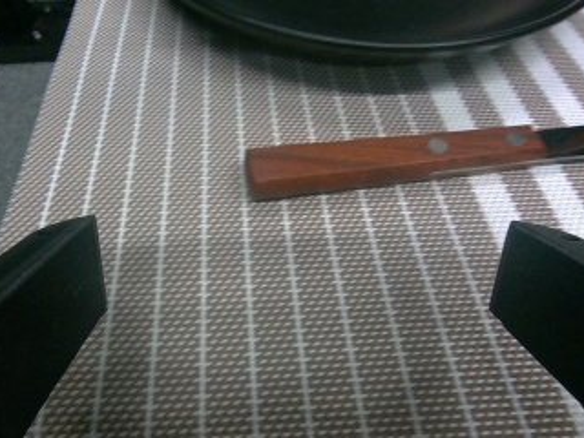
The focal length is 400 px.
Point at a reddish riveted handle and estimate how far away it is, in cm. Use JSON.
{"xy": [393, 159], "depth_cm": 12.5}
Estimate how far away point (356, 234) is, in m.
0.122
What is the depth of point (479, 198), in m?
0.129
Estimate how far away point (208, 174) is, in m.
0.135
